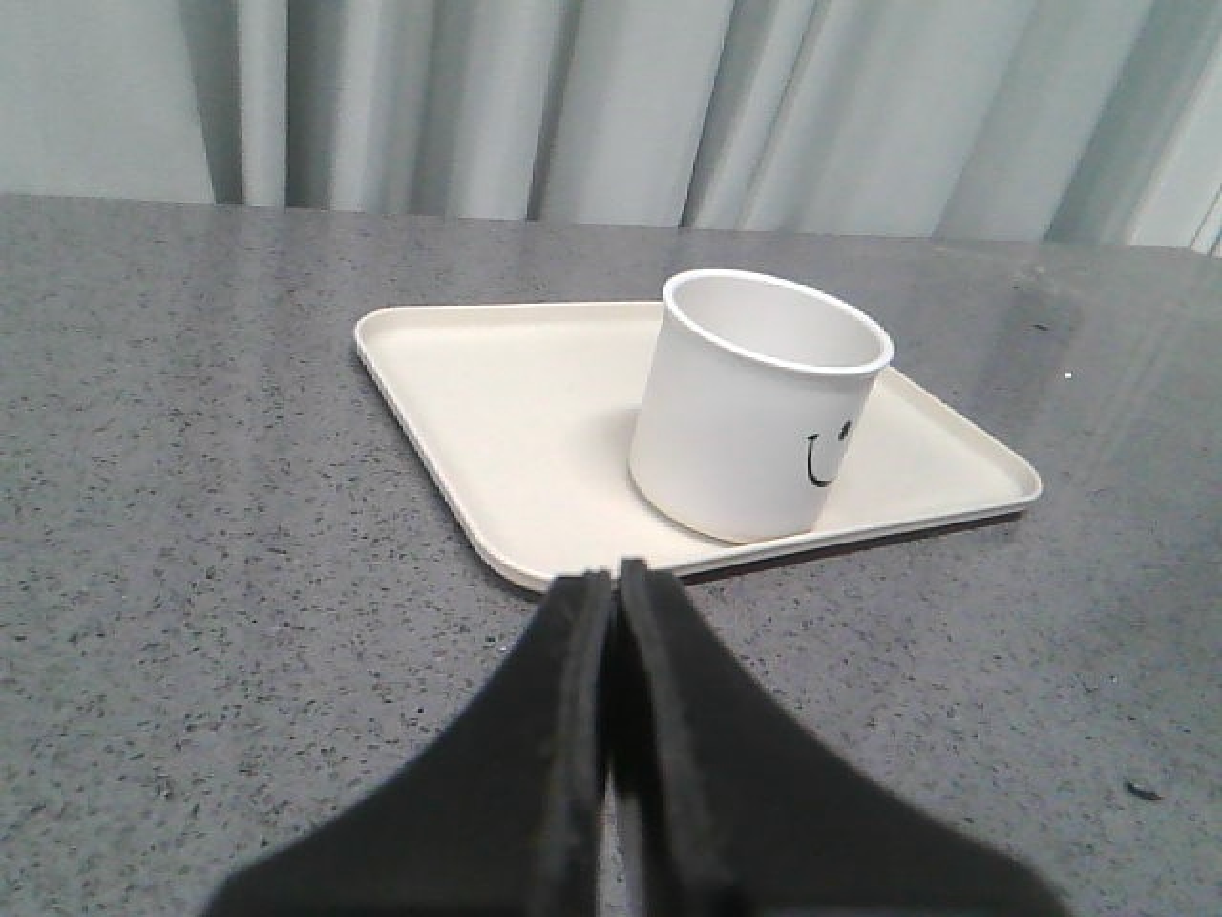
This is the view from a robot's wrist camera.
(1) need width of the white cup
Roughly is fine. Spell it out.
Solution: seventy-nine millimetres
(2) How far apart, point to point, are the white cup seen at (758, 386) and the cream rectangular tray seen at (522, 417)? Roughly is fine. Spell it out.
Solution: one hundred thirty-six millimetres
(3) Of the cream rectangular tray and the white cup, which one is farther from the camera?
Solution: the cream rectangular tray
